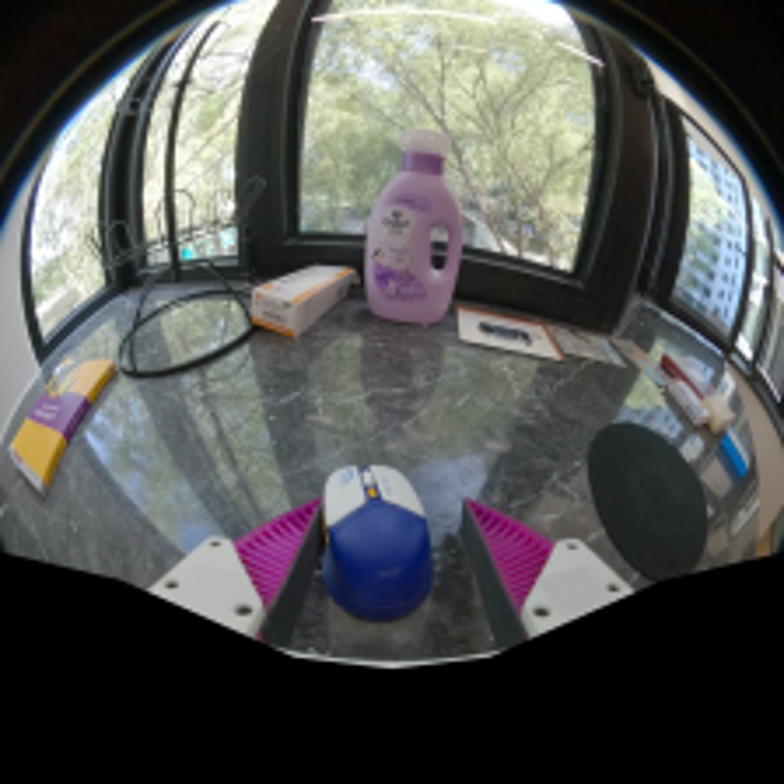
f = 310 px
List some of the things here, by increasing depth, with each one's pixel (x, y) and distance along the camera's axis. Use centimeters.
white and orange box: [292, 302]; 34.5 cm
purple detergent bottle: [400, 285]; 38.9 cm
white card: [477, 327]; 43.4 cm

